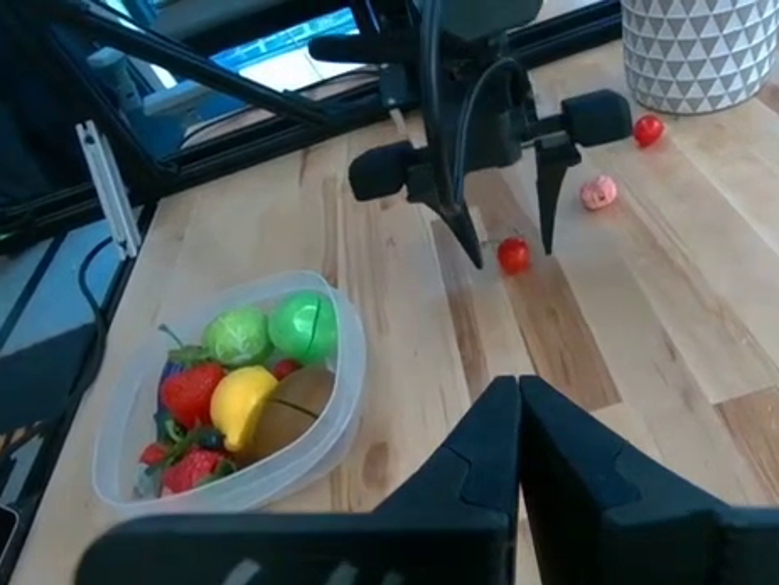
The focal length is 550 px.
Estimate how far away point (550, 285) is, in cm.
40.2
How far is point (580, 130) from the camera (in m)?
0.338
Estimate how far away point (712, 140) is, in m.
0.472
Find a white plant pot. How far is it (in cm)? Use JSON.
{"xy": [697, 53], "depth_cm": 45.7}
